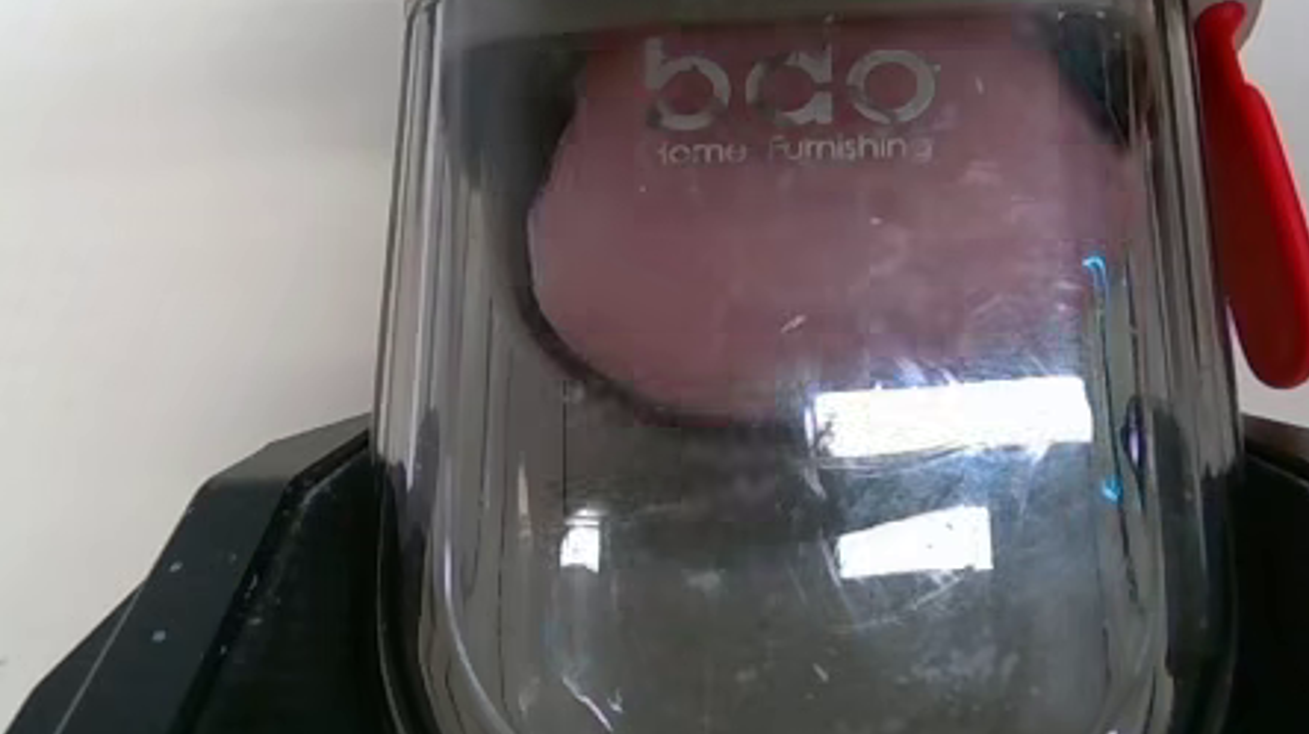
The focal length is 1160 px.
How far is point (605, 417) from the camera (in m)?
0.083
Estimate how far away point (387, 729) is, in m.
0.083
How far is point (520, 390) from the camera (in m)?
0.085
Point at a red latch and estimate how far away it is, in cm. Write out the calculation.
Position in the image: (1263, 249)
Edge pixels: (1200, 15), (1301, 385)
Apparent size = √((1301 − 1200)² + (385 − 15)²) = 384 px
Real size ≈ 3.2 cm
Distance from the camera = focal length × real size ÷ apparent size = 1160 × 3.2 ÷ 384 = 9.7 cm
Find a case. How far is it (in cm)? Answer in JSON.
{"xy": [818, 558], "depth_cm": 8.0}
